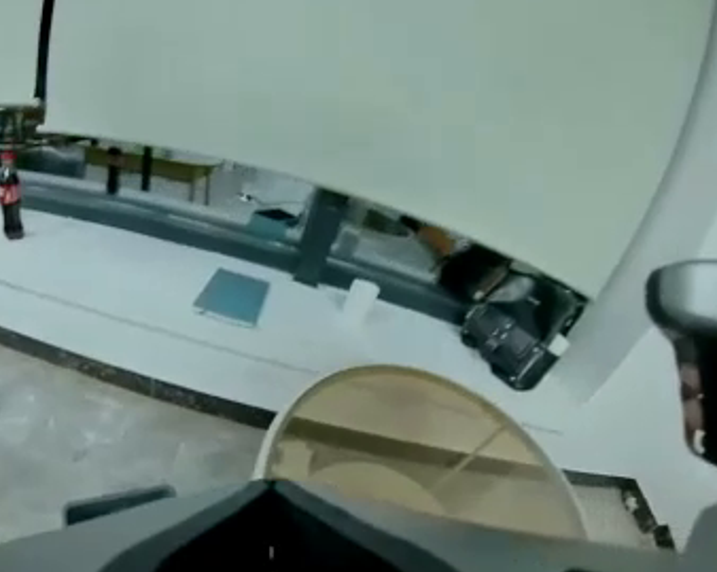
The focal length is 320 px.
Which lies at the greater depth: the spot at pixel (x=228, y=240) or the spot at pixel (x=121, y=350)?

the spot at pixel (x=228, y=240)

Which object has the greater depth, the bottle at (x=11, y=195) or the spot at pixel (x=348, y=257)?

the spot at pixel (x=348, y=257)

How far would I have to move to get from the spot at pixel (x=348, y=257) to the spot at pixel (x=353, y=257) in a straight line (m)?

about 0.020 meters

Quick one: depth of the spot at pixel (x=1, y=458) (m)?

about 0.406 meters

